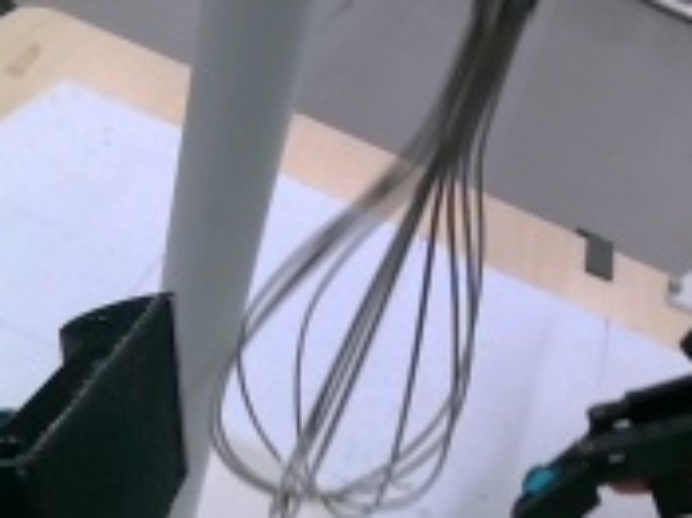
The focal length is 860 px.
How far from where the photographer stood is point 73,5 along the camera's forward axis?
1.951 m

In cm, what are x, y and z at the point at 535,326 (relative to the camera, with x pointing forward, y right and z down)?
(50.9, 11.4, 4.1)

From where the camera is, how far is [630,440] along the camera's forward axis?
0.337m

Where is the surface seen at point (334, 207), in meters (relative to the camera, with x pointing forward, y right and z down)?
(0.543, -0.007, -0.031)

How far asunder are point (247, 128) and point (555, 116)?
2.038 m

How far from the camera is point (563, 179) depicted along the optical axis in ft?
6.177

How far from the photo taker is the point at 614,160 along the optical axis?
6.605 ft

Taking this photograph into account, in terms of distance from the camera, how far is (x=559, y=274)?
0.576 m

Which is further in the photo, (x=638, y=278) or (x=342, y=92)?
(x=342, y=92)

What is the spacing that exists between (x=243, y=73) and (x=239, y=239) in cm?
3.7

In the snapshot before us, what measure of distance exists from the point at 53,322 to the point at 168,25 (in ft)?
5.580

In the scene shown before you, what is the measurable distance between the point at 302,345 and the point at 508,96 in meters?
1.753

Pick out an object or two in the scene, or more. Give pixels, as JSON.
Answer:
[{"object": "whisk", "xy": [381, 330]}]

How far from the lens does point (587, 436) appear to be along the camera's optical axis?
351mm

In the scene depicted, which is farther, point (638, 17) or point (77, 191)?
point (638, 17)

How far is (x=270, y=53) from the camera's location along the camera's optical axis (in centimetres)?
14.1

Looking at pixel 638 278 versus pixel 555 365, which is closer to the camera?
pixel 555 365

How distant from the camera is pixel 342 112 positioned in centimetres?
182.1
